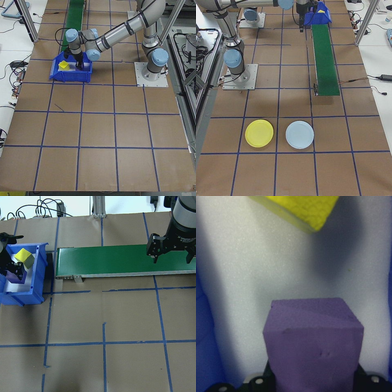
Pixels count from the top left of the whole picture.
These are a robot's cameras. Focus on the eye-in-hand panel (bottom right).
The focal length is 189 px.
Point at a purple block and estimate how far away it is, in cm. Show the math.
Location: (313, 339)
Opposite edges: (265, 344), (361, 344)
Span in the image = 361 − 265 = 96 px
Physical span ≈ 5.7 cm
Distance from the camera = focal length × physical span / span in the image = 189 × 5.7 / 96 = 11.2 cm
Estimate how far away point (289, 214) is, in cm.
10.1
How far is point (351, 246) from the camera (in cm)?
16.3
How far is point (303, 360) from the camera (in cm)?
11.6
